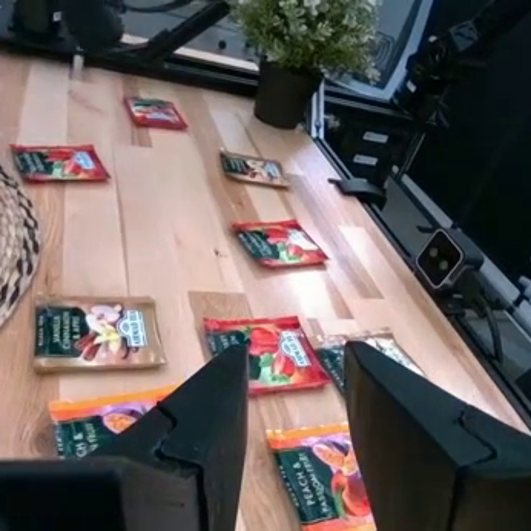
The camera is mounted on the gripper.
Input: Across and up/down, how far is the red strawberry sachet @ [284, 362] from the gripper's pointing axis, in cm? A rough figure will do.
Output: 1 centimetre to the right, then 11 centimetres down
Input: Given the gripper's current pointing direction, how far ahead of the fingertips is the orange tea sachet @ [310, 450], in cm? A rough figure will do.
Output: 14 centimetres
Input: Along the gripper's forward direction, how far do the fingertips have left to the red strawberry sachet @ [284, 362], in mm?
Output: 201 millimetres
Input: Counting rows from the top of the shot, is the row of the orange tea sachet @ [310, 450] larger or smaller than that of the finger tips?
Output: larger
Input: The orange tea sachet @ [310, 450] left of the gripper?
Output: no
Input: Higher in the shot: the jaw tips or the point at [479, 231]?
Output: the point at [479, 231]
